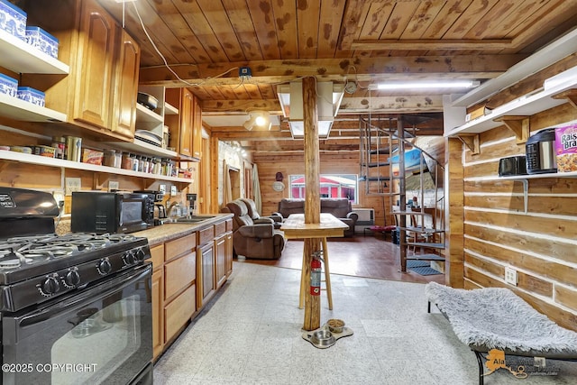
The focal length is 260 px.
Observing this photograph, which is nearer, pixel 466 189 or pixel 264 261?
pixel 466 189

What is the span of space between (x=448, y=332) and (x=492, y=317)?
0.34 m

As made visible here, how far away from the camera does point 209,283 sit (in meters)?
2.62

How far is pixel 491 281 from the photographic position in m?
2.52

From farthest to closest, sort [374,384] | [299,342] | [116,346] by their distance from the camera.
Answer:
[299,342] > [374,384] > [116,346]

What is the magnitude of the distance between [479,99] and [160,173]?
3.43 metres

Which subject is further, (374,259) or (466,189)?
(374,259)

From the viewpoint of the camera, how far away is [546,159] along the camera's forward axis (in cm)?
169

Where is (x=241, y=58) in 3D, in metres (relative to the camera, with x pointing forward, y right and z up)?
(2.41, -0.43, 1.23)

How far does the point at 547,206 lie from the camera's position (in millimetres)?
1947

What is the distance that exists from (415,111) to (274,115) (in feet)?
6.97

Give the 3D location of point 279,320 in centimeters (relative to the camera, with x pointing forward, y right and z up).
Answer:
(238, -9, -115)

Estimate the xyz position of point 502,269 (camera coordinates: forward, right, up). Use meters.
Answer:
(2.38, 1.93, -0.69)

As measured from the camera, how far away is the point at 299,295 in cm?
271

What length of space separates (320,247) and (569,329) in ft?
5.73

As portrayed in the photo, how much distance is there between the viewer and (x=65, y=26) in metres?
1.53

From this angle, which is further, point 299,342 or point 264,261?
point 264,261

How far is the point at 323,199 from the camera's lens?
7.82m

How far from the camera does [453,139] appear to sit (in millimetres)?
3018

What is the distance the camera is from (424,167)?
16.6 ft

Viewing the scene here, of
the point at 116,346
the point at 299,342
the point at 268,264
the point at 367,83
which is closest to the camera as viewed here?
the point at 116,346

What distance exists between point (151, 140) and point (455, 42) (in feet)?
8.80

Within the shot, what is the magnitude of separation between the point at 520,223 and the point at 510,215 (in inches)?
4.6
